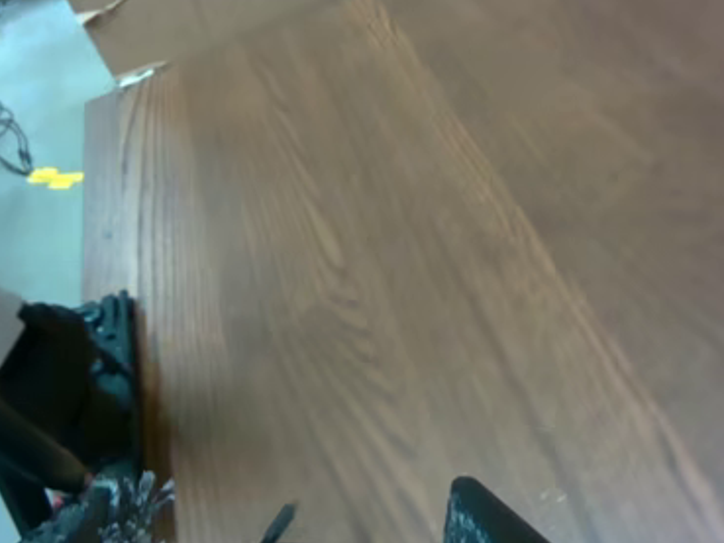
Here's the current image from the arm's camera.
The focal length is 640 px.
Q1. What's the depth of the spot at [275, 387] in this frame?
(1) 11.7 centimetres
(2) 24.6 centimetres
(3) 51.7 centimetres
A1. 3

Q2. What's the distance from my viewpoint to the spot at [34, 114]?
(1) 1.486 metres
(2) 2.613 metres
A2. 2

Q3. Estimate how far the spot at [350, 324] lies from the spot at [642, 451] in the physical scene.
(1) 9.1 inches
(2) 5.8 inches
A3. 1

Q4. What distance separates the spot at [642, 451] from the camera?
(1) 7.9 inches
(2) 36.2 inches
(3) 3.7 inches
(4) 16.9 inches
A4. 4

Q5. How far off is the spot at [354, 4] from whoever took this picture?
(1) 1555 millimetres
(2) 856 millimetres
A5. 2

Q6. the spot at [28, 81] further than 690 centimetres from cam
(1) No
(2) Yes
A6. 1

